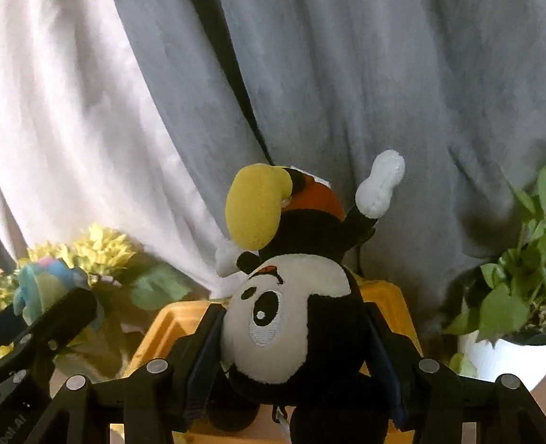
Distance of the upside-down black-and-white plush mouse at (292, 322) from the lens? Give it in cm. Return JSON. Answer: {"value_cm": 8.7}
Can you tell how far the surface at (157, 9) is from the camera? Give it in cm. Return JSON. Answer: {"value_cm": 22.8}
Is the surface at (373, 37) at a shallower depth than the surface at (190, 370)? Return JSON. Answer: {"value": false}
what is distance of the surface at (315, 163) to the camera
Give it in cm. Return JSON. Answer: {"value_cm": 30.4}
Quick one: depth of the surface at (470, 127)? Give it in cm. Return JSON. Answer: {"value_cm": 26.9}
how far is the surface at (482, 176) from the upside-down black-and-white plush mouse at (292, 322) in real life
Give it in cm. Return JSON. Answer: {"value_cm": 32.6}
The surface at (470, 127) is how far from the surface at (190, 370)? Give it in cm. Return JSON. Answer: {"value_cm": 35.1}
Depth of the surface at (152, 107) from the viewer? Give it in cm. Return JSON. Answer: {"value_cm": 37.1}
